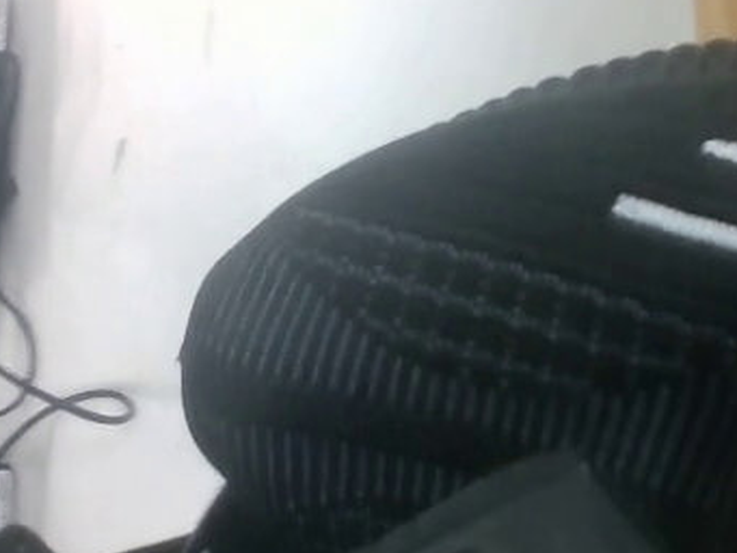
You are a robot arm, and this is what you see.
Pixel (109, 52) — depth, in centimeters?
76.1cm
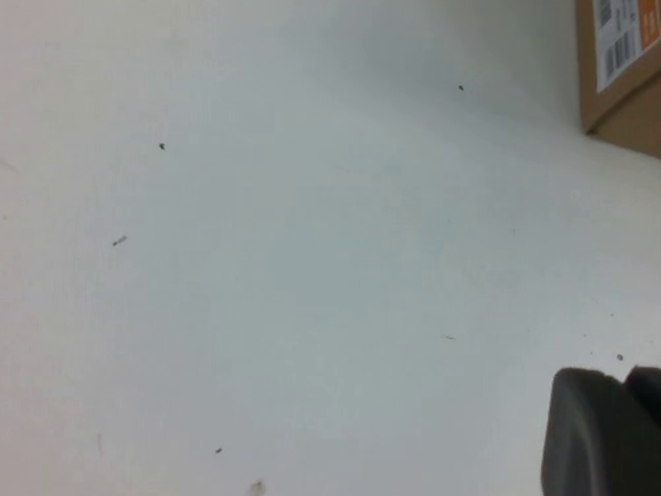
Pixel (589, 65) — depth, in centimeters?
45.9cm
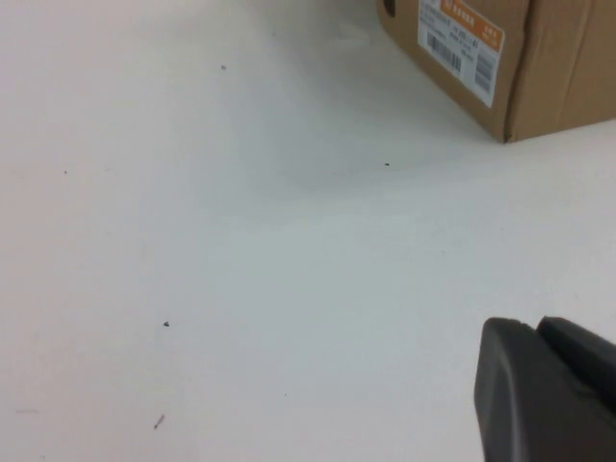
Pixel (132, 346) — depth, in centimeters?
26.8cm
